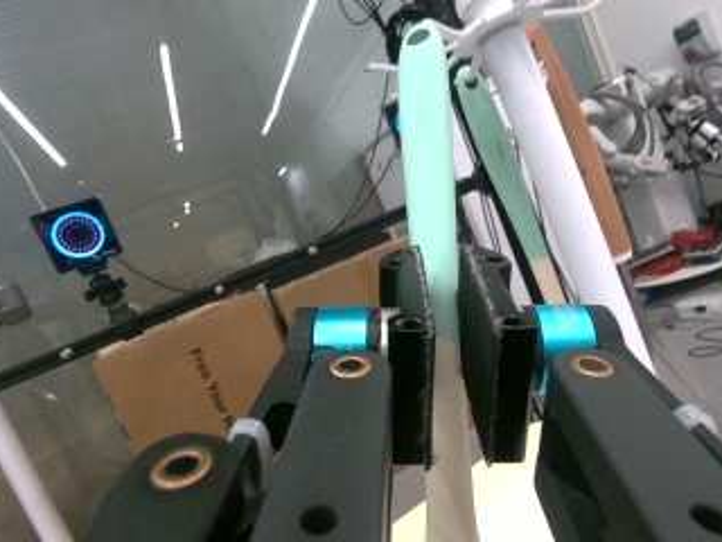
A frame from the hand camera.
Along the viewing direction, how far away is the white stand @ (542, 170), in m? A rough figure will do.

Roughly 0.21 meters

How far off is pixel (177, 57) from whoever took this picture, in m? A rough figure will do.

Roughly 2.85 meters

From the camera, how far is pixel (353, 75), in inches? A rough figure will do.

Roughly 125 inches

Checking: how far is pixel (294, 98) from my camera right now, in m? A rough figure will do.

Roughly 3.05 meters

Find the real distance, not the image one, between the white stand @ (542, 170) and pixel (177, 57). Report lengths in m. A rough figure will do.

Roughly 3.11 meters

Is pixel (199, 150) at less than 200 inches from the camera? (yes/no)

Yes

